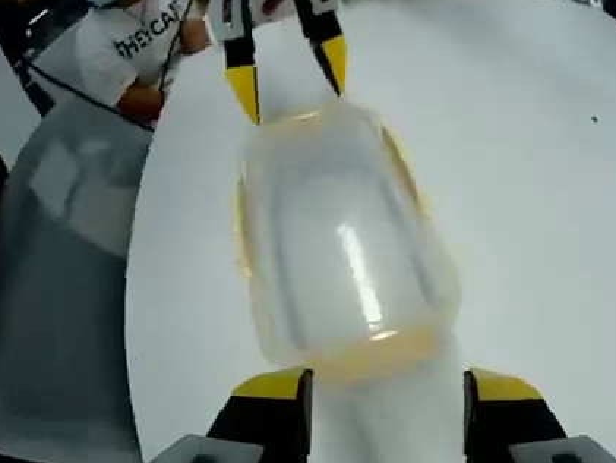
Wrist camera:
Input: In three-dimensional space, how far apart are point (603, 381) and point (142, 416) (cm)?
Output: About 39.0 centimetres.
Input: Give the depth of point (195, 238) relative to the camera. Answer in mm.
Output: About 298 millimetres.
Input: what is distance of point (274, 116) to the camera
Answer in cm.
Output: About 36.4 centimetres.
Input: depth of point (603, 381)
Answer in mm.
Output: About 130 millimetres.
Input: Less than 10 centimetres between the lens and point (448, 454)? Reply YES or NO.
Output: NO.
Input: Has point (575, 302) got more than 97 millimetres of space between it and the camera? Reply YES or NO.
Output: YES.
